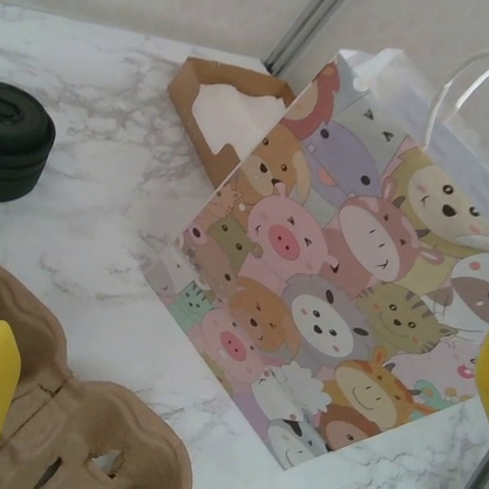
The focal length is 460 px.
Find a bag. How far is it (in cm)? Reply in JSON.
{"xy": [340, 283], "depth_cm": 29.1}
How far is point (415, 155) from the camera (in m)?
0.24
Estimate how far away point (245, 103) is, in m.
0.68
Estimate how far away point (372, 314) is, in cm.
28.5
